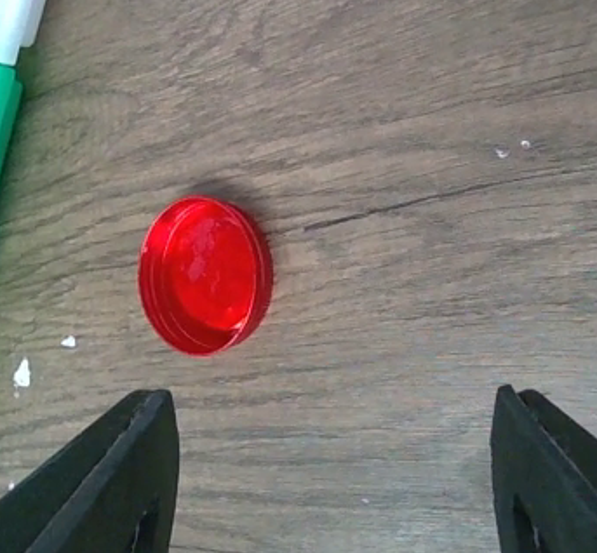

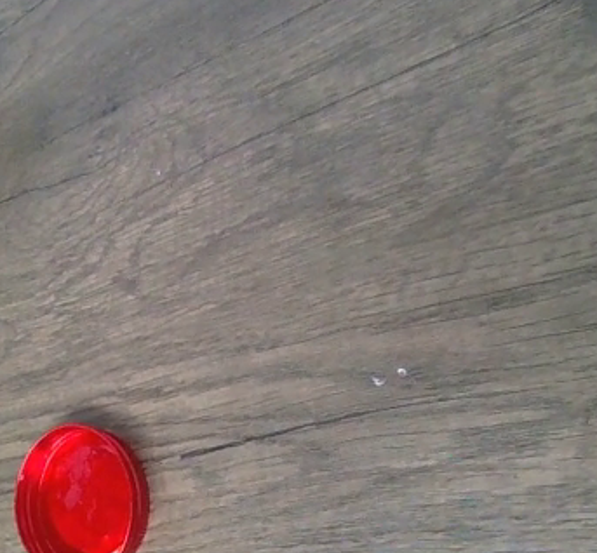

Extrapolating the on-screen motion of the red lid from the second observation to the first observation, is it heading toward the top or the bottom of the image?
the top

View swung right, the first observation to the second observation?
yes

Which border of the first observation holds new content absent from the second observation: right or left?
left

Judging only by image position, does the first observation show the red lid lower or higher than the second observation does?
higher

